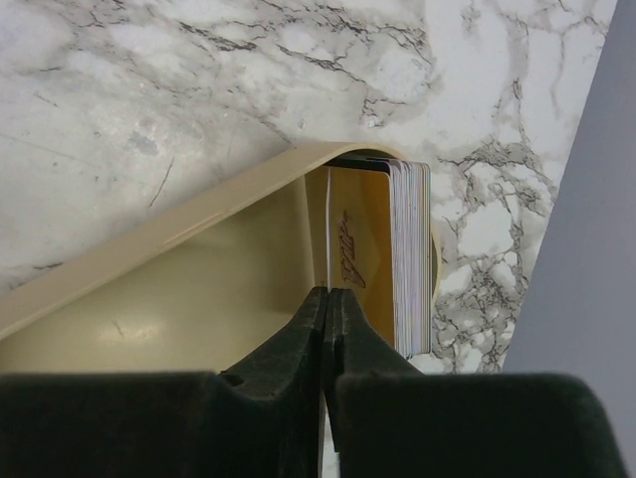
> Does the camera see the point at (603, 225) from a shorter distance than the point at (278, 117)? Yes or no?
No
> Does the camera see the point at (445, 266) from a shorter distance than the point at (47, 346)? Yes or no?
No
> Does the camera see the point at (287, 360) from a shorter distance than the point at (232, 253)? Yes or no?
Yes
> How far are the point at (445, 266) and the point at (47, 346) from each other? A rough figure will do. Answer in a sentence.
My estimate is 21 cm.
